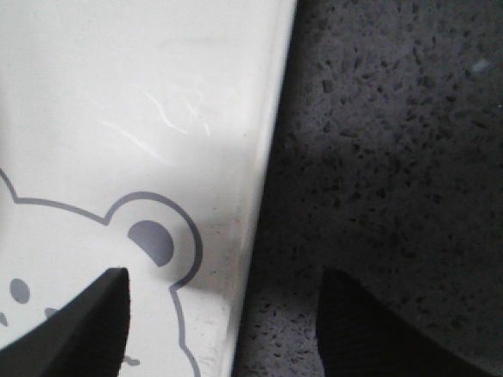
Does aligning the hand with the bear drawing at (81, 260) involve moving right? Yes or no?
No
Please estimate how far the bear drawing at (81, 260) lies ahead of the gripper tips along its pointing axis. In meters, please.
Around 0.035 meters
